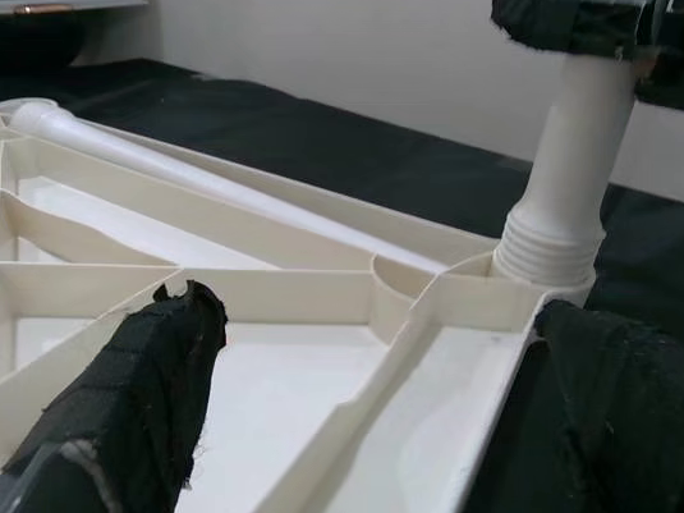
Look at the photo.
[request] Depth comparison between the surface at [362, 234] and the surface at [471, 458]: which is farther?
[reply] The surface at [362, 234].
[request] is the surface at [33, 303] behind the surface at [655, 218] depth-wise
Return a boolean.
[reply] False
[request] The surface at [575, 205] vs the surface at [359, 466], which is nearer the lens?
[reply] The surface at [359, 466].
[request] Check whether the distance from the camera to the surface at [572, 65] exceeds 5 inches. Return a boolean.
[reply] True
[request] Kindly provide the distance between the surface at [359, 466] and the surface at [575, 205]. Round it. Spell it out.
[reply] Seven inches.
